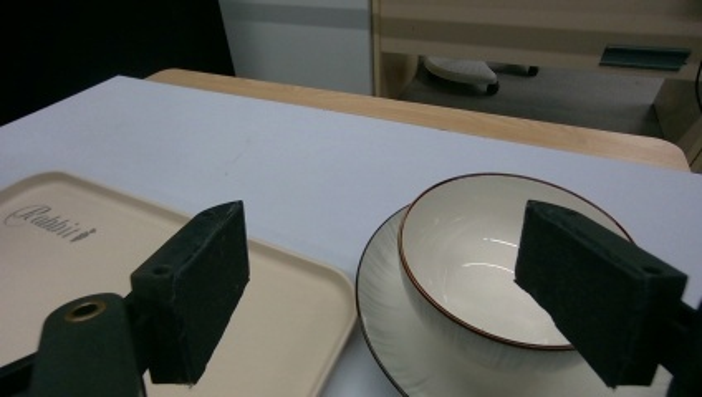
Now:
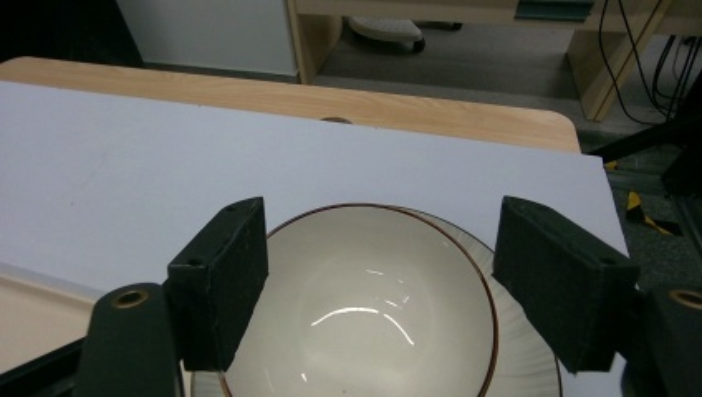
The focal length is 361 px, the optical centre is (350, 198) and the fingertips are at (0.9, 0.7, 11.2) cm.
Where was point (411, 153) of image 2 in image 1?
[520, 160]
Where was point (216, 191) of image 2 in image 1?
[344, 171]
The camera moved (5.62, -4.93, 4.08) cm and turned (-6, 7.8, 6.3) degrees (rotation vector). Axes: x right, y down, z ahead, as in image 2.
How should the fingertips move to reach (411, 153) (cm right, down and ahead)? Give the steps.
Match in image 1: (520, 160)
Lens distortion: small
With the camera's turn undone = (520, 160) rotated by (6, -7.8, -6.3) degrees = (459, 109)
Parallax in x = 459 - 411 = 48 px
Pixels from centre = 459 - 350 = 109 px
Depth = (focal length * move right - pixels from centre * move ahead) / parallax = (361 * 5.62 - 109 * 4.08) / 48 = (2028.82 - 444.72) / 48 = 1584.1 / 48 = 33.0 cm
Right of the camera = (x - centre x) * depth / focal length = (411 - 350) * 33.0 / 361 = 5.6 cm
Down from the camera = (y - centre y) * depth / focal length = (153 - 198) * 33.0 / 361 = -4.1 cm
From the fingertips = (right, down, depth) - fingertips = (5.6, -4.1, 33.0) - (0.9, 0.7, 11.2) = (4.7, -4.8, 21.8) cm
If I closed now, would that point be between the fingertips? no
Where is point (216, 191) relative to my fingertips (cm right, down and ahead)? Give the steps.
Match in image 1: (344, 171)
Lens distortion: small
With the camera's turn undone = (344, 171) rotated by (6, -7.8, -6.3) degrees = (289, 136)
Parallax in x = 289 - 216 = 73 px
Pixels from centre = 289 - 350 = -61 px
Depth = (focal length * move right - pixels from centre * move ahead) / parallax = (361 * 5.62 - (-61) * 4.08) / 73 = (2028.82 - (-248.88)) / 73 = 2277.7 / 73 = 31.2 cm
Right of the camera = (x - centre x) * depth / focal length = (216 - 350) * 31.2 / 361 = -11.6 cm
Down from the camera = (y - centre y) * depth / focal length = (191 - 198) * 31.2 / 361 = -0.6 cm
From the fingertips = (right, down, depth) - fingertips = (-11.6, -0.6, 31.2) - (0.9, 0.7, 11.2) = (-12.5, -1.3, 20.0) cm
If I closed now, would that point be between the fingertips? no
